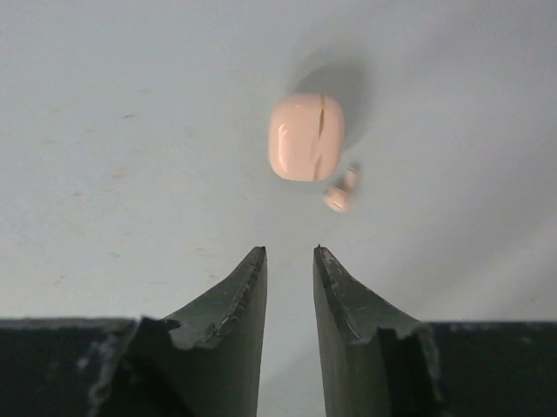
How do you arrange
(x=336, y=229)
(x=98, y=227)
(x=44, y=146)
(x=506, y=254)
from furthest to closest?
(x=506, y=254) → (x=336, y=229) → (x=98, y=227) → (x=44, y=146)

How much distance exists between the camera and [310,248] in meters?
0.283

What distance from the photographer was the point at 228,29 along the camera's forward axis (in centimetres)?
22.1

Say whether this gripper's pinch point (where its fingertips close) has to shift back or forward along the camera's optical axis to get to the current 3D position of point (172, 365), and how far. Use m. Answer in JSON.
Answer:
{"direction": "back", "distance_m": 0.104}

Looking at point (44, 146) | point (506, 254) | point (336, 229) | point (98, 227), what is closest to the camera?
point (44, 146)

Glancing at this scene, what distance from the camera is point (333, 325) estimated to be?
86mm

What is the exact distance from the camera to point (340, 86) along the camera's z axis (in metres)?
0.242

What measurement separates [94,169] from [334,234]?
0.557ft

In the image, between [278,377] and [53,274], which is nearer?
[53,274]

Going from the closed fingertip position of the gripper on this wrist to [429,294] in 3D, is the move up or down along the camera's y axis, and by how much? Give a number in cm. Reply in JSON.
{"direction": "down", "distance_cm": 5.6}

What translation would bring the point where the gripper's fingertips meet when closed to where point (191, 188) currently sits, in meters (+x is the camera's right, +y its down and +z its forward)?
(-0.063, -0.031, 0.104)

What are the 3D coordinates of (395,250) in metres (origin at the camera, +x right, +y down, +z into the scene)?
(0.093, 0.034, 0.295)

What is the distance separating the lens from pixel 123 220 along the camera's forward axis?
10.04 inches

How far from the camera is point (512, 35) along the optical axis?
245mm

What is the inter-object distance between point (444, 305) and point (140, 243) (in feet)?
0.843

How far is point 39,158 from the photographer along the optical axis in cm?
23.3

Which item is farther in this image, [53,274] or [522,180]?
[522,180]

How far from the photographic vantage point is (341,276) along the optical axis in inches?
4.21

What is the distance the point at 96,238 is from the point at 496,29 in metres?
0.303

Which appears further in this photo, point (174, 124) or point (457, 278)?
point (457, 278)

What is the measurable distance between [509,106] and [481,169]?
49 mm

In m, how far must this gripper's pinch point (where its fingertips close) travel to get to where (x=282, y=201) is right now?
0.119

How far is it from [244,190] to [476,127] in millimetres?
174

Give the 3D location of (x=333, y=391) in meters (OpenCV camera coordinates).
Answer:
(0.013, 0.044, 0.090)

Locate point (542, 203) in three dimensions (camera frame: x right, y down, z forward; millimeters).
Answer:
(218, -4, 299)

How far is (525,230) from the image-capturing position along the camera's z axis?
0.307 m

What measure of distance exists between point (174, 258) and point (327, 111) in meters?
0.149
